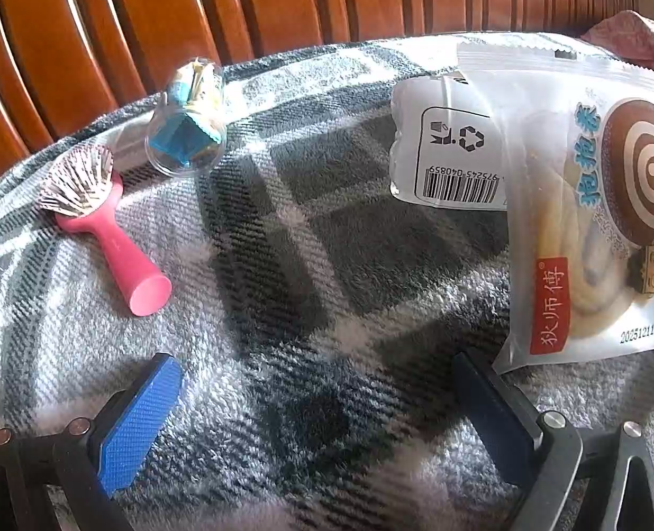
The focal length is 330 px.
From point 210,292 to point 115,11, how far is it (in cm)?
35.3

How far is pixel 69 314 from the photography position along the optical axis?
152 millimetres

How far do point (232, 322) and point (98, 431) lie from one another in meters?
0.091

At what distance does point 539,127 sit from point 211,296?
0.168 meters

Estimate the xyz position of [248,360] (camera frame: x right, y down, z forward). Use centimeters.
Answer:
(-3.4, 4.3, 13.7)

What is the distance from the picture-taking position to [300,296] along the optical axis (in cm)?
15.6

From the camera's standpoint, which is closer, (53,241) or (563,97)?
(563,97)

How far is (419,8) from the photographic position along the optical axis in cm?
37.0

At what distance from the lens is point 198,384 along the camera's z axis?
13.1 centimetres

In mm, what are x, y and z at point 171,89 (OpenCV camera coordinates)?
(-123, -140, 208)

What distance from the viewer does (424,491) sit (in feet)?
0.322

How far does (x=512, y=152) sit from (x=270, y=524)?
0.166 m

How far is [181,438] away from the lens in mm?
115

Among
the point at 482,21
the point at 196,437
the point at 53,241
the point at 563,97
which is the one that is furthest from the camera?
the point at 482,21

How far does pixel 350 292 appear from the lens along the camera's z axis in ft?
0.507

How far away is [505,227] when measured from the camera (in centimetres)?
16.9

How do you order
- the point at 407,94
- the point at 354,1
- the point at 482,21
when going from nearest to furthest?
the point at 407,94
the point at 354,1
the point at 482,21

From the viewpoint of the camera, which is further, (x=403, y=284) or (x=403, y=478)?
(x=403, y=284)

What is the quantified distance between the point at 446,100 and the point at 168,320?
0.175 m

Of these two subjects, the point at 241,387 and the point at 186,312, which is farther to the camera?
the point at 186,312

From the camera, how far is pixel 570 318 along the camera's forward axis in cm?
9.3

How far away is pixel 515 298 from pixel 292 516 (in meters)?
0.117

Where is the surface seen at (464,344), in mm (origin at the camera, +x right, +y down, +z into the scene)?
(62, 36, 133)
